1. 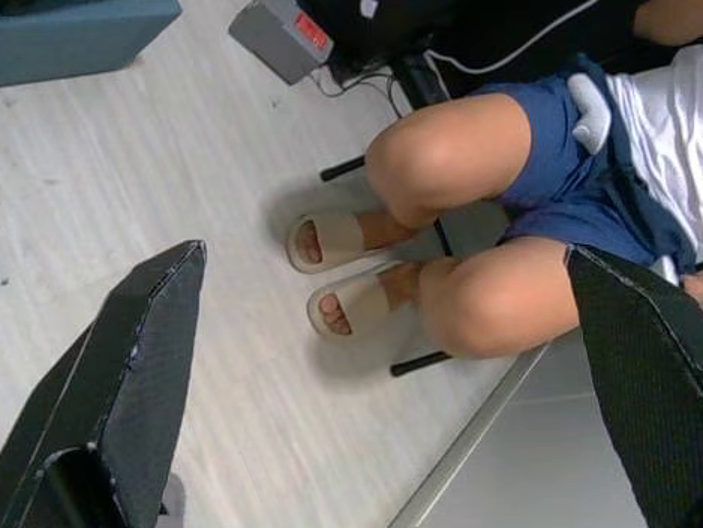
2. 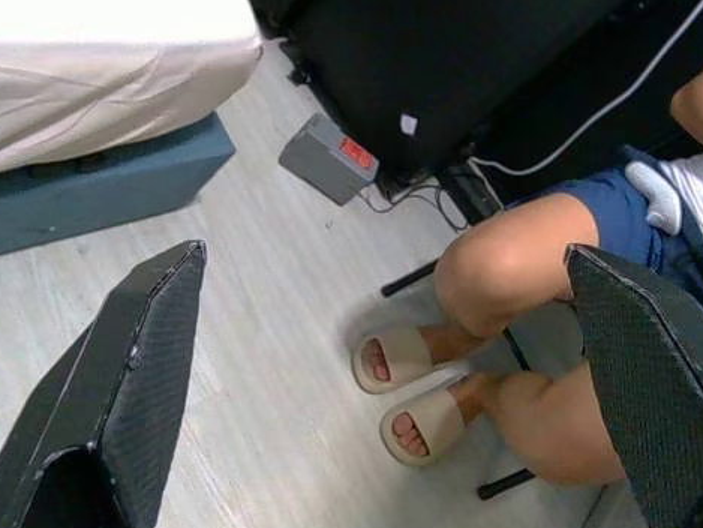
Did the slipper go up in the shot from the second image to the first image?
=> yes
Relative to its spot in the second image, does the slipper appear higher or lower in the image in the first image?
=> higher
